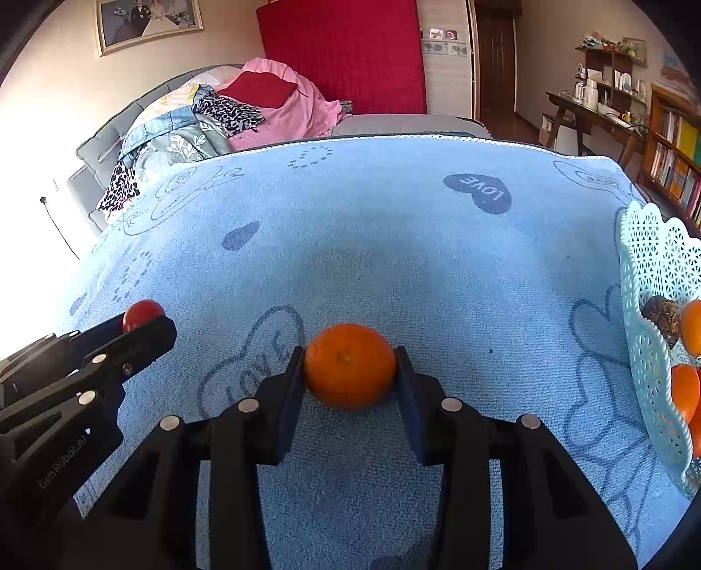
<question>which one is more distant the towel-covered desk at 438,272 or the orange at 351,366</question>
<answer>It would be the towel-covered desk.</answer>
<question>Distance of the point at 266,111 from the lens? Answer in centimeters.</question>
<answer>Depth: 112.7 cm.</answer>
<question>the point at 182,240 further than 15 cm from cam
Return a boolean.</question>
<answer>true</answer>
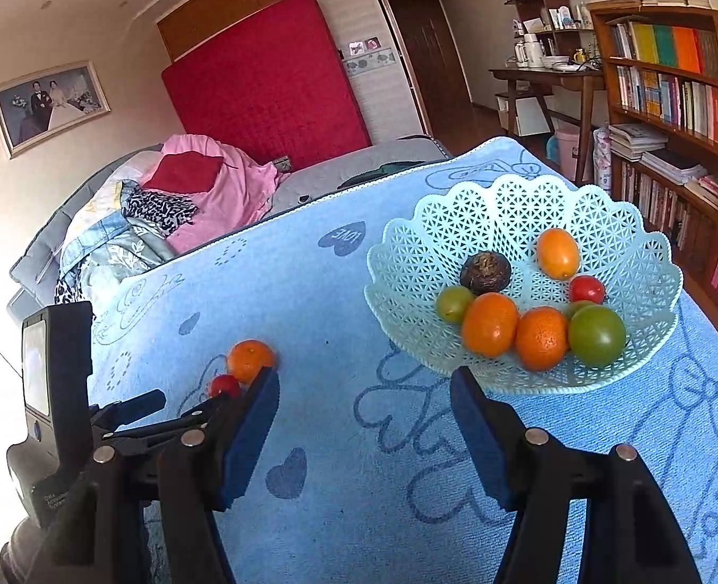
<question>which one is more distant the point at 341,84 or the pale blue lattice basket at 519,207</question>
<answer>It would be the point at 341,84.</answer>
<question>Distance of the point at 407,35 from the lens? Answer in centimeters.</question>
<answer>Depth: 389.9 cm.</answer>
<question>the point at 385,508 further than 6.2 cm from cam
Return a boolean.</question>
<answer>true</answer>
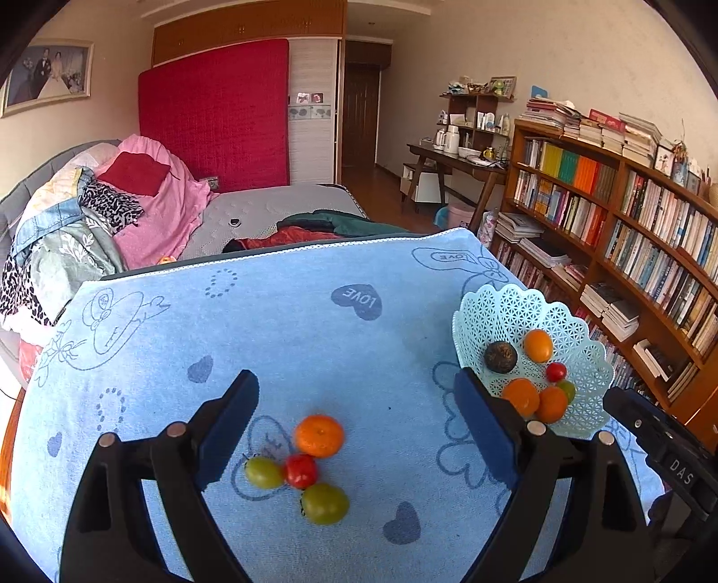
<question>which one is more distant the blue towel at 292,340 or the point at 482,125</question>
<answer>It would be the point at 482,125.</answer>
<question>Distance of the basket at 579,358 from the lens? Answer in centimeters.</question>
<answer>Depth: 25.5 cm.</answer>
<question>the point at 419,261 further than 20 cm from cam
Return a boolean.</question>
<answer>true</answer>
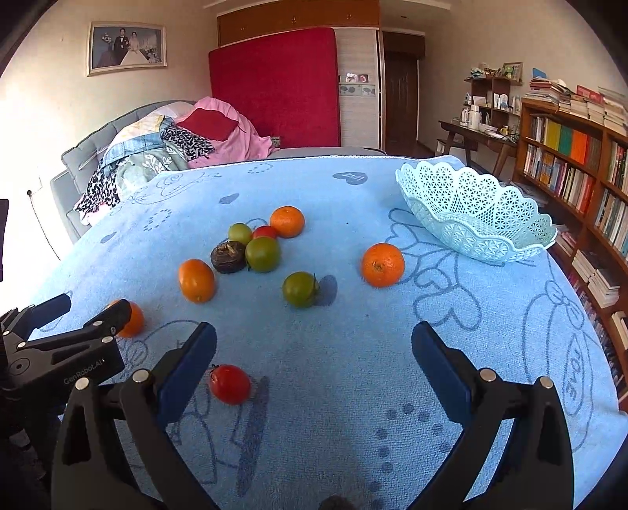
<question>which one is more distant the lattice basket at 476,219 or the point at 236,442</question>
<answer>It would be the lattice basket at 476,219.</answer>
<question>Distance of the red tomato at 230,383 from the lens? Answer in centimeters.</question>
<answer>Depth: 12.7 cm.</answer>
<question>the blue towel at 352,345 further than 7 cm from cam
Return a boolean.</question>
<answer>true</answer>
